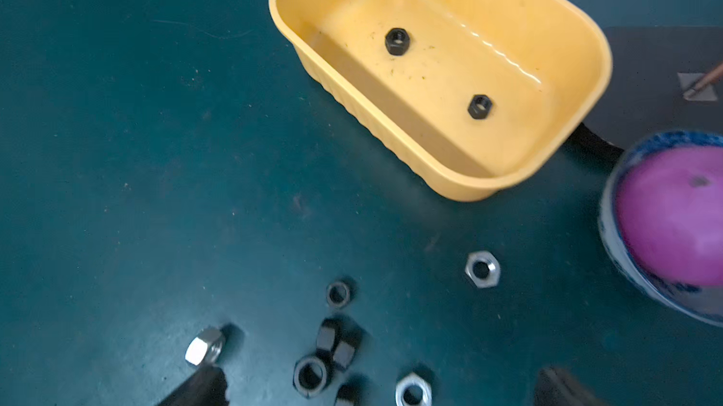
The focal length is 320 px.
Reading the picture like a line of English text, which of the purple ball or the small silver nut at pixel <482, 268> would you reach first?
the small silver nut
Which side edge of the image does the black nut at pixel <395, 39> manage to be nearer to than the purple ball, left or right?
left
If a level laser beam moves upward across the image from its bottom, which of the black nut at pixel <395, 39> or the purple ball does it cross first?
the purple ball
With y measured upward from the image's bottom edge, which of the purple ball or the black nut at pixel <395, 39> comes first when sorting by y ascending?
the purple ball
